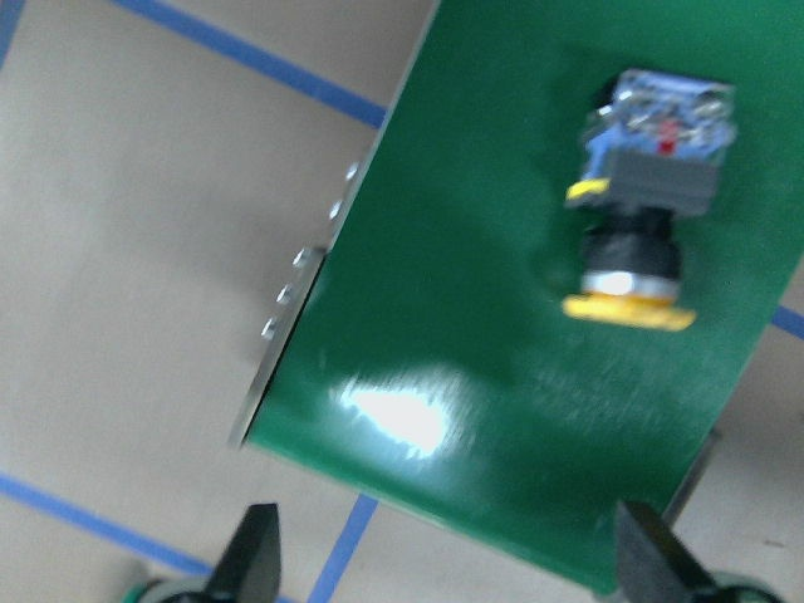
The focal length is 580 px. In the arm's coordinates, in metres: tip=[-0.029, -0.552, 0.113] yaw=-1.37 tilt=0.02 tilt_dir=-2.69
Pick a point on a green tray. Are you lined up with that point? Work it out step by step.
Green tray: pixel (436, 383)
Going straight down, the gripper lands at: (439, 447)
Gap right in the picture ~ -0.001 m
Gap up in the picture ~ 0.024 m
Picture right, in the arm's axes = (cos(yaw), sin(yaw)) = (cos(-1.37), sin(-1.37)) = (0.199, -0.980)
Picture up, in the arm's axes = (-sin(yaw), cos(yaw)) = (0.980, 0.199)
Move = gap right * picture right + gap up * picture up = -0.001 * (0.199, -0.980) + 0.024 * (0.980, 0.199) = (0.023, 0.006) m
Target = tip + move = (-0.029, -0.552) + (0.023, 0.006) = (-0.006, -0.546) m
Length of the move = sqrt(0.023**2 + 0.006**2) = 0.024 m
Lined up (within 0.02 m)? 0.024 >= 0.02, so no
